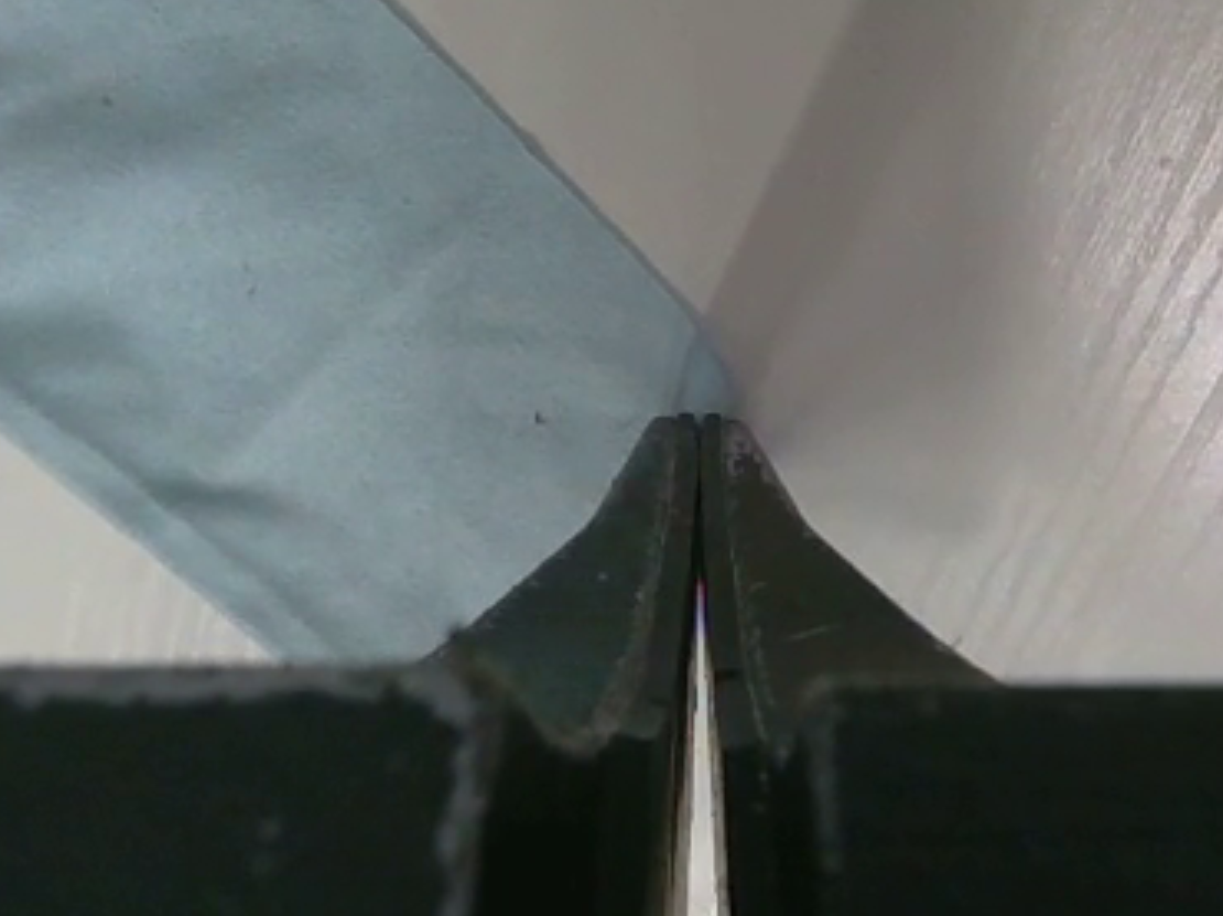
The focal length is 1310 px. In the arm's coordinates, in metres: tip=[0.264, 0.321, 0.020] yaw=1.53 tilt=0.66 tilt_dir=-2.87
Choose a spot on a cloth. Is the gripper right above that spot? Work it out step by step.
Cloth: at (137, 133)
Where the gripper would land: (699, 389)
Error right in the picture ≈ -0.072 m
Error up in the picture ≈ 0.029 m
Picture right, in the arm's axes = (cos(yaw), sin(yaw)) = (cos(1.53), sin(1.53)) = (0.041, 0.999)
Picture up, in the arm's axes = (-sin(yaw), cos(yaw)) = (-0.999, 0.041)
Move = error right * picture right + error up * picture up = -0.072 * (0.041, 0.999) + 0.029 * (-0.999, 0.041) = (-0.032, -0.071) m
Goal = tip + move = (0.264, 0.321) + (-0.032, -0.071) = (0.232, 0.250) m
Distance to move = sqrt((-0.032)^2 + (-0.071)^2) = 0.078 m
Lined up (within 0.02 m)? 0.078 >= 0.02, so no
